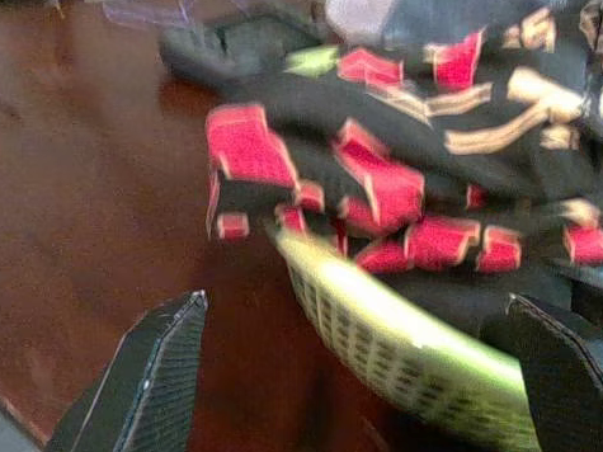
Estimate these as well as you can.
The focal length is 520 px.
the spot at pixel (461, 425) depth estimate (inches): 7.6
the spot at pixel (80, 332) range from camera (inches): 8.7
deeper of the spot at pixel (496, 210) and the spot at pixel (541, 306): spot at pixel (496, 210)
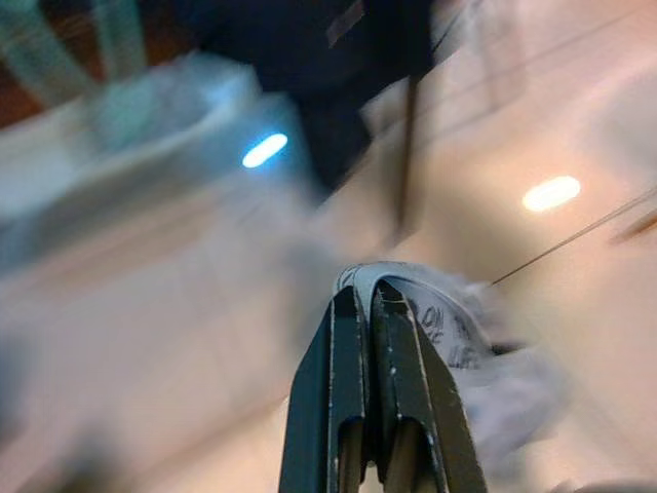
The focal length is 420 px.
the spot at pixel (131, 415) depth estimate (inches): 34.8
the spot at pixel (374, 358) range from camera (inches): 3.3
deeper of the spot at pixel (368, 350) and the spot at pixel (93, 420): spot at pixel (93, 420)
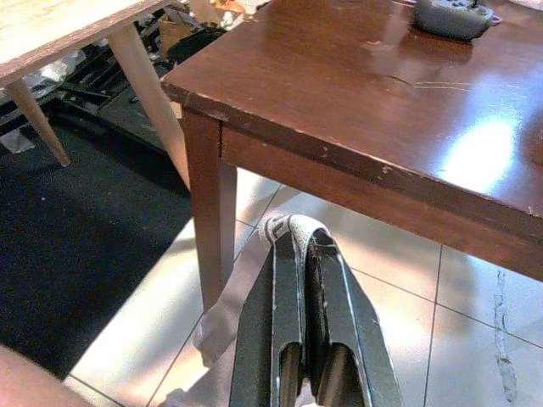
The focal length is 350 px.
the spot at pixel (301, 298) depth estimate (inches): 3.0
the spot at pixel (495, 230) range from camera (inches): 11.5
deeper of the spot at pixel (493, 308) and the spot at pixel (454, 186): spot at pixel (493, 308)
